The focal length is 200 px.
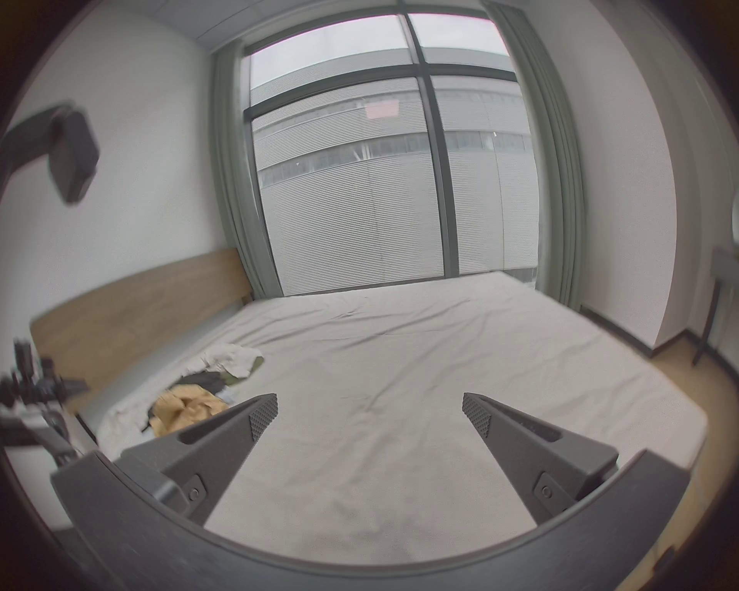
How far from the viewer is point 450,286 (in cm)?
116.2

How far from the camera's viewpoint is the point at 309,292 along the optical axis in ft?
5.28

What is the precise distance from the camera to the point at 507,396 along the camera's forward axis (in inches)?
14.76

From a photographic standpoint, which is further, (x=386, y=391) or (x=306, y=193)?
(x=306, y=193)

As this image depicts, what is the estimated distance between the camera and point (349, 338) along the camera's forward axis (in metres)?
0.77

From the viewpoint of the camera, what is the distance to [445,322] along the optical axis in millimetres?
762

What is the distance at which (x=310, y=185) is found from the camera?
4.490 feet

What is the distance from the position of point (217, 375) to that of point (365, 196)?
137.8cm

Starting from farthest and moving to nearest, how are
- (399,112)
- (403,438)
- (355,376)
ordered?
(399,112) → (355,376) → (403,438)

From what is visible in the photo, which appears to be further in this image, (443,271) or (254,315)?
(443,271)

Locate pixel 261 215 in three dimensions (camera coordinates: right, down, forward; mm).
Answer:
(-866, -647, 1415)

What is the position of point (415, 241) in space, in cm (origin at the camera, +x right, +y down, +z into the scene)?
(34.3, -40.6, 142.7)

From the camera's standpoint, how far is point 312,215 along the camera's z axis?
143.7 centimetres

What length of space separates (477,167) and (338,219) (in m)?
1.07

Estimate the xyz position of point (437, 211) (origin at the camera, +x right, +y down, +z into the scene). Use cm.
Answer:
(50.2, -62.0, 134.7)

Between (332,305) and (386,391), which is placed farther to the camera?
(332,305)

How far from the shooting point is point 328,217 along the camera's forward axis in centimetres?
143.1

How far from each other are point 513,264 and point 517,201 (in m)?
0.46

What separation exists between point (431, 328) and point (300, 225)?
1262mm

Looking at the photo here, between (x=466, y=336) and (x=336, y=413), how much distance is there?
48.9 cm

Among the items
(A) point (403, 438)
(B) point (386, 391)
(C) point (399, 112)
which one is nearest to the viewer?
(A) point (403, 438)

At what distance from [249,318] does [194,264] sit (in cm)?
51.8

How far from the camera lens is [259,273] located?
1.46 meters
